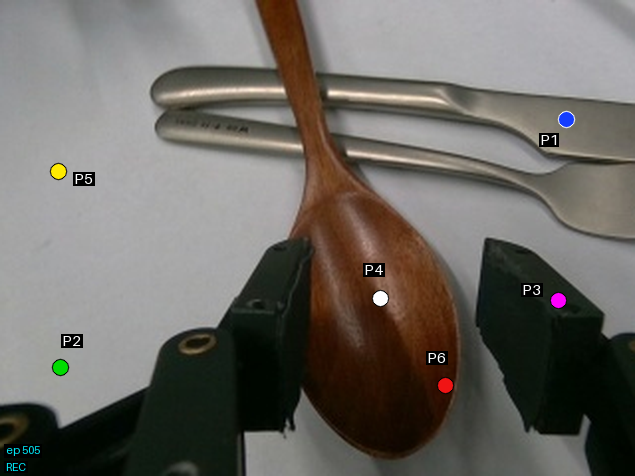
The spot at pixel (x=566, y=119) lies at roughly 121 mm from the camera.
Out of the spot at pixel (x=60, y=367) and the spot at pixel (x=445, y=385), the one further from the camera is the spot at pixel (x=60, y=367).
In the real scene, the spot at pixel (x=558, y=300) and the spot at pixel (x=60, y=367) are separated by 132 mm, point to point.
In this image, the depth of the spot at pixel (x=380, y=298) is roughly 90 mm.
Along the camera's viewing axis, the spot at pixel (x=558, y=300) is 64 mm out.
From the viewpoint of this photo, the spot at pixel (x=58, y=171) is 164 mm away.
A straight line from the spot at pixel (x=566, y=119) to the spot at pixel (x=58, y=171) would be 173 mm long.
